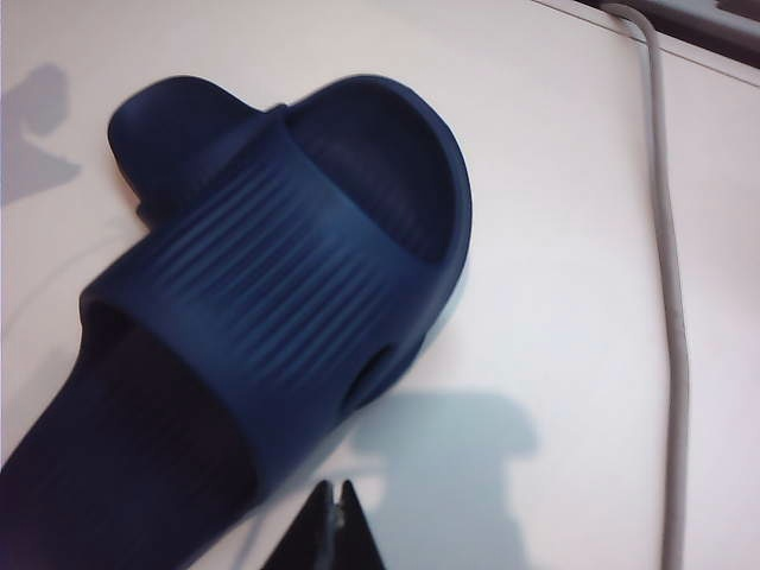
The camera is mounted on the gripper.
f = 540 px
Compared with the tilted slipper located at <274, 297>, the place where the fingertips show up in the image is lower.
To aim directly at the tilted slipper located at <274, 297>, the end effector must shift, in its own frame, down.
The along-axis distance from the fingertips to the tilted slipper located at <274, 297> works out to 9.9 centimetres.
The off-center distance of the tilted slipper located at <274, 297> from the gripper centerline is 3.3 centimetres to the left.
